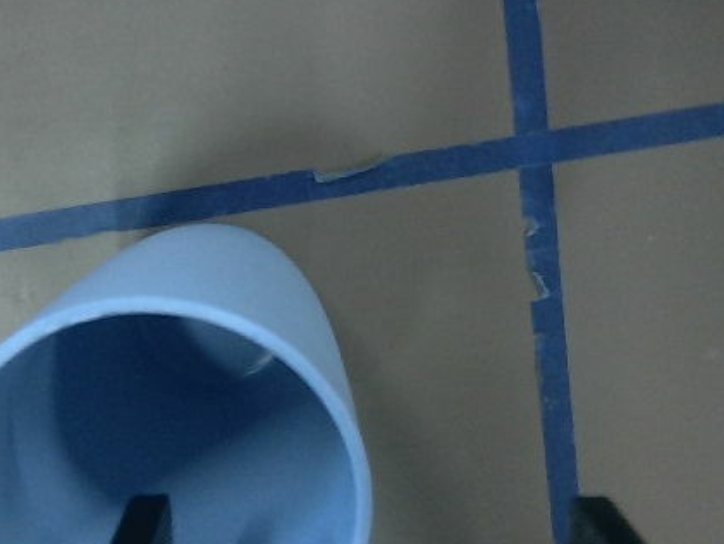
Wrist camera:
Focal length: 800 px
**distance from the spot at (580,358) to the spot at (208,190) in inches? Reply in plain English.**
About 5.0 inches apart.

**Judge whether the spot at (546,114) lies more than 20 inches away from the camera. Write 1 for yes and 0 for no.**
0

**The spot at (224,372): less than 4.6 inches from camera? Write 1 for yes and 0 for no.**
0

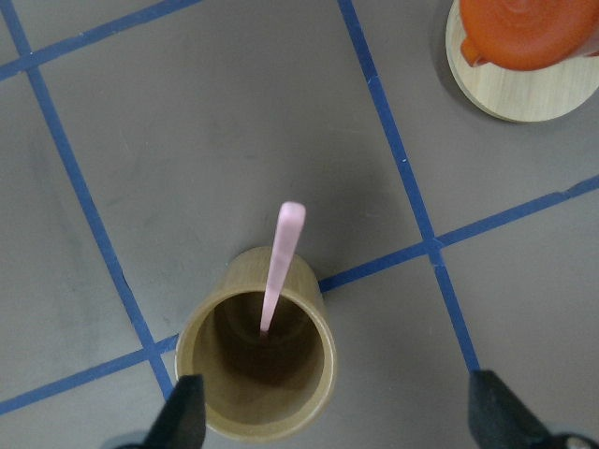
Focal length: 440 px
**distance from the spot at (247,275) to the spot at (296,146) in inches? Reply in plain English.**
About 5.3 inches apart.

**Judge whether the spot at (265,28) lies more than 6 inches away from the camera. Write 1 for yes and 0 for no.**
1

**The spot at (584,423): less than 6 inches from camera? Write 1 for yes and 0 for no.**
0

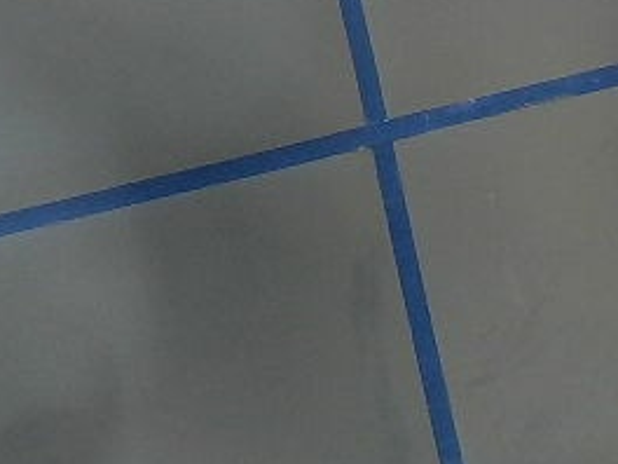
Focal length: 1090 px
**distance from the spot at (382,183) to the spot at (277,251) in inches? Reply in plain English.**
About 2.2 inches apart.

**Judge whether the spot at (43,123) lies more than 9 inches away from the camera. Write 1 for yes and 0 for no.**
1

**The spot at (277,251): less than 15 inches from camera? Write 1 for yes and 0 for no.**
0

